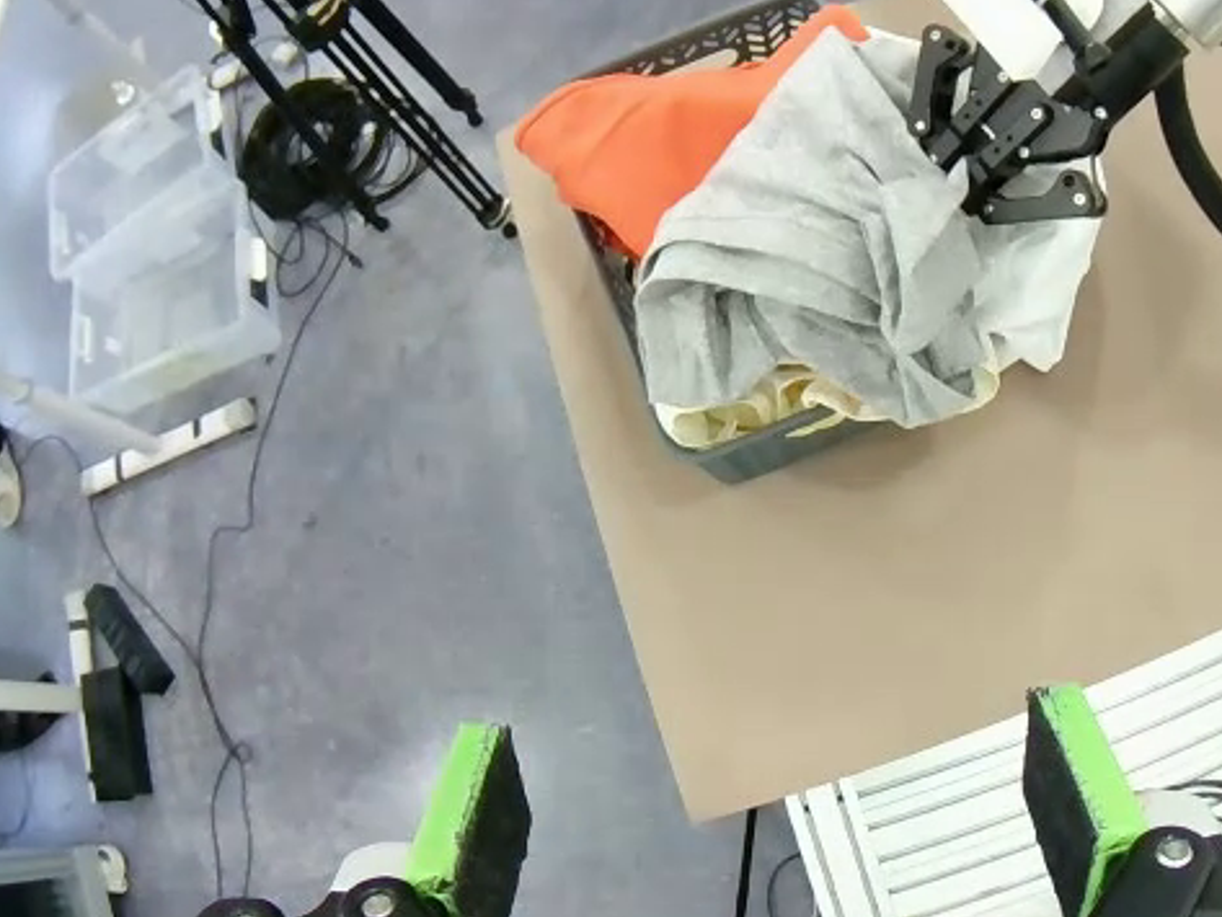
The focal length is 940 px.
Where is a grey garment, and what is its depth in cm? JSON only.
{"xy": [820, 251], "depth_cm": 47.7}
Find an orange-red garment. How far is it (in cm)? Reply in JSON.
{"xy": [623, 140], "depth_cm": 54.3}
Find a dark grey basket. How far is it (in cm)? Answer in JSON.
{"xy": [750, 32], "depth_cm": 64.9}
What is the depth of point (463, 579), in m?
1.60
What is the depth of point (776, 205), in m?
0.48
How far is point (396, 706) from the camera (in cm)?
156.8
